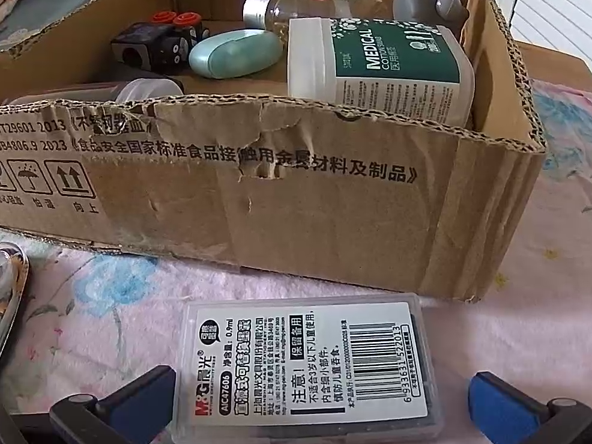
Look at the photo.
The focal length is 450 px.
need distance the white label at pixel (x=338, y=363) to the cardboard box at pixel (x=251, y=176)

67 mm

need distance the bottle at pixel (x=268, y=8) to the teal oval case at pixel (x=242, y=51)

52 mm

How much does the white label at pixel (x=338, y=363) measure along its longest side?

80 mm

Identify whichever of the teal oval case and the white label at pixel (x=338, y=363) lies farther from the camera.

the teal oval case

